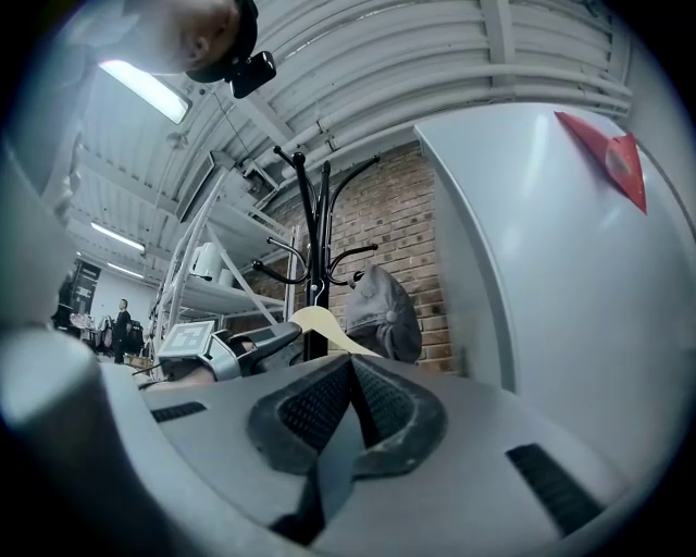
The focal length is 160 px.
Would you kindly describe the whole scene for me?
This is a wide, fisheye view of an indoor space with a white beamed ceiling, strip lights and a brick wall. A black coat stand with a grey cap on it stands near the middle, with white shelving to its left and a large pale surface to its right. A person wearing a dark cap leans in at the upper left, and the gripper's dark jaws are at the bottom.

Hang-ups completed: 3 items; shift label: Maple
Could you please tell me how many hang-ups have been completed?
3 items

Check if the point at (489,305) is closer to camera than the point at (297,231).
yep

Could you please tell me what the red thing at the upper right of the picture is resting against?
A large pale, smooth surface

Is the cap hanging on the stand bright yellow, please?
No, it's grey.

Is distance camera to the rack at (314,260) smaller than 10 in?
nope

